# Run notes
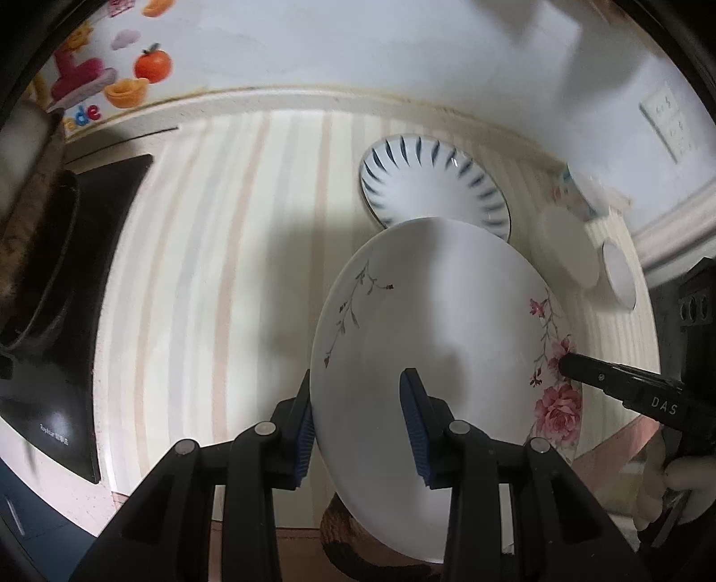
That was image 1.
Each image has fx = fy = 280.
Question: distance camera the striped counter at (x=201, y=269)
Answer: About 247 millimetres

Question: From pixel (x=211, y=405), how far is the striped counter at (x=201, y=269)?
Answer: About 135 millimetres

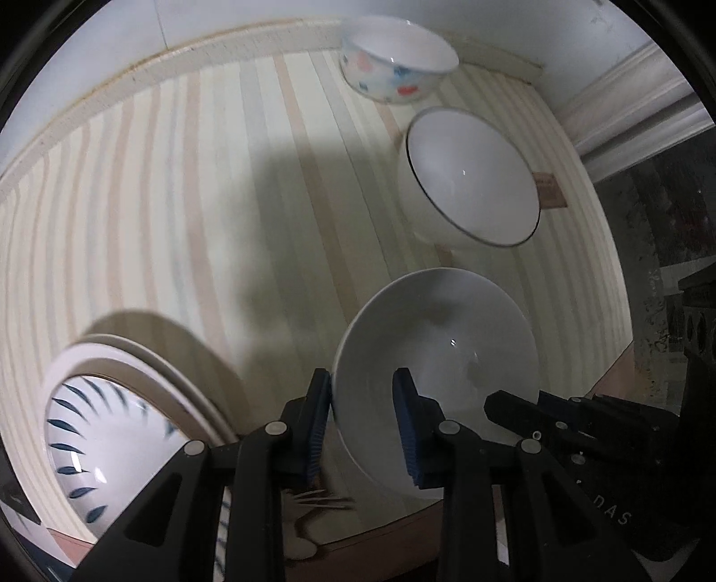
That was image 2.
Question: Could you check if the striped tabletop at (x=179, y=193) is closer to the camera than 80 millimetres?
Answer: Nope

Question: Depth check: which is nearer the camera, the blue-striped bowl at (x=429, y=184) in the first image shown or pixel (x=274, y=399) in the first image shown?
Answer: Pixel (x=274, y=399) in the first image shown

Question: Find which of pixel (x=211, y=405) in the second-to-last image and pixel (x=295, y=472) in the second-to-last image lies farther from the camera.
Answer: Pixel (x=211, y=405) in the second-to-last image

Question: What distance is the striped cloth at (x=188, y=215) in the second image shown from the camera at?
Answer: About 171 millimetres

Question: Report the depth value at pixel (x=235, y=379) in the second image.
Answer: About 170 millimetres

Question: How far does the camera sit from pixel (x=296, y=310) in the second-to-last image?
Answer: About 254 millimetres

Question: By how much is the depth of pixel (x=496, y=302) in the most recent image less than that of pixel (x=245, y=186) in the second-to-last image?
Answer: 150 millimetres

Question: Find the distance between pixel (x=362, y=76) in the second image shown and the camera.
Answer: About 186 millimetres

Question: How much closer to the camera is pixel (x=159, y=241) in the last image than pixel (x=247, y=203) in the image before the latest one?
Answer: 112 millimetres

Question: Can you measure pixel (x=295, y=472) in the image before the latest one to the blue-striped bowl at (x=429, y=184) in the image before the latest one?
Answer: About 344 millimetres

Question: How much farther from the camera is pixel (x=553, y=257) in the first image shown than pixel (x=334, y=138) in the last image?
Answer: 81 millimetres

